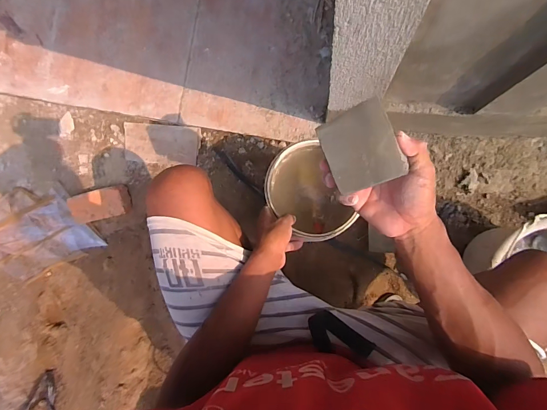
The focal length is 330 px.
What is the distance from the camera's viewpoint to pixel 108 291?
83.3 cm

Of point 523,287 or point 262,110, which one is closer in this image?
point 523,287

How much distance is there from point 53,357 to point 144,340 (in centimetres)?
38.9

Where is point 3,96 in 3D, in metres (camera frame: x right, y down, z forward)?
(-0.732, -0.293, 0.889)

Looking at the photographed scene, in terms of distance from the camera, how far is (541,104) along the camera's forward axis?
530 millimetres

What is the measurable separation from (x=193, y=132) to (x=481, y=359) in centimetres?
71.7

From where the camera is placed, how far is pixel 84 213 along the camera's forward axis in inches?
34.52

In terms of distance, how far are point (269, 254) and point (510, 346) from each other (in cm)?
31.0

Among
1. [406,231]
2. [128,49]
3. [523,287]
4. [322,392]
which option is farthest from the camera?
[128,49]

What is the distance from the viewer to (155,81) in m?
0.819

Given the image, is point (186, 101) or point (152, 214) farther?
point (186, 101)

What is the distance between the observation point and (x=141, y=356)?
0.781 meters

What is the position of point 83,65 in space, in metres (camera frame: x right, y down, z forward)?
(-0.488, -0.358, 0.843)

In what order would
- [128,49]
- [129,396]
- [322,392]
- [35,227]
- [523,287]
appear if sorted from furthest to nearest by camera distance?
[35,227], [128,49], [129,396], [523,287], [322,392]

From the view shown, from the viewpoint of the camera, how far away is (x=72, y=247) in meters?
0.905

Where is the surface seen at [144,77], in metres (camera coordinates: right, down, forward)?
(-0.325, -0.319, 0.824)

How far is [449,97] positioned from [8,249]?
119.0cm

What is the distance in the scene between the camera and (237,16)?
785 millimetres

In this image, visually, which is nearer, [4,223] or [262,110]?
[262,110]

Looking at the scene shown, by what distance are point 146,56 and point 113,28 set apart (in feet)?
0.372

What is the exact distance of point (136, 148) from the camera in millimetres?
863

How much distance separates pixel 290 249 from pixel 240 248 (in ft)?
0.402

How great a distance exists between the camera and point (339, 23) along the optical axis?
363mm
